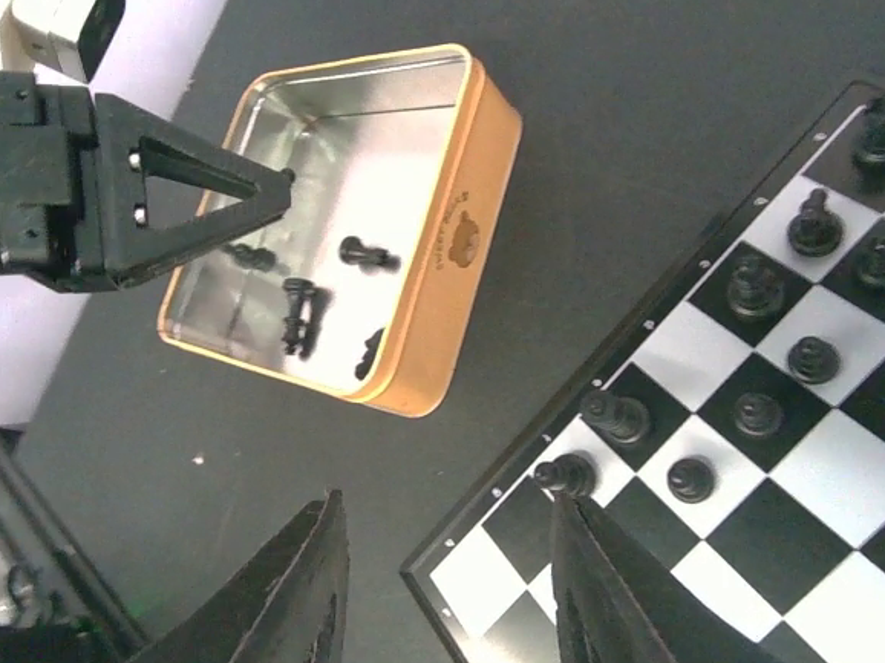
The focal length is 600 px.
Prompt: Along the gripper's pointing direction, how far is the fingertip plane from the black pawn at (568,475)?
a. 20.3 in b. 4.3 in c. 9.3 in
Response: b

Prompt: How far does the TCP still need to travel forward to reach the level of the board at (803,548)?
a. 5.0 in b. 2.8 in c. 1.5 in d. 9.2 in
Response: b

Prompt: Vertically, in the tool's frame, how far is it from the tool tip's line to the board at (803,548)?
a. up: 3.1 in b. down: 3.1 in
Response: b

Prompt: is the gripper right of the black pawn at (568,475)
a. Yes b. No
Response: b

Prompt: Which way should I jog the tool to line it up with the board at (803,548), left or right?
a. left b. right
Response: b

